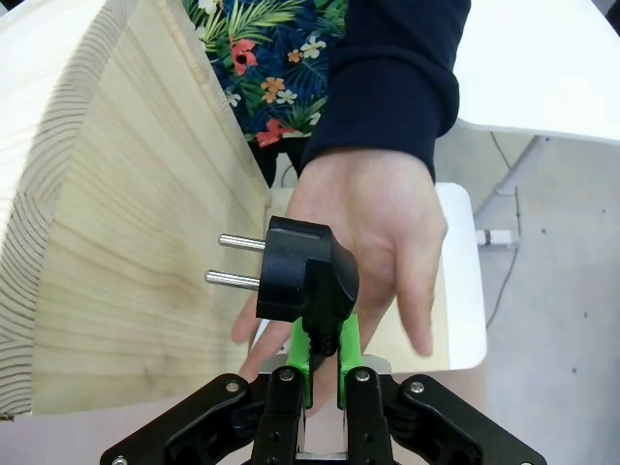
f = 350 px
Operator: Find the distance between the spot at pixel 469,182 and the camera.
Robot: 137.0 centimetres.
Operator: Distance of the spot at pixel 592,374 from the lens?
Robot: 102.5 centimetres.
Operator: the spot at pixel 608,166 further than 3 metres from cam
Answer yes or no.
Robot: No.
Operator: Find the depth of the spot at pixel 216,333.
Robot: 23.3 centimetres.
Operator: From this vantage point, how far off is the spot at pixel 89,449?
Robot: 35.3 centimetres.
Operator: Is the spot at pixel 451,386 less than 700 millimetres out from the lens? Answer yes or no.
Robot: Yes.
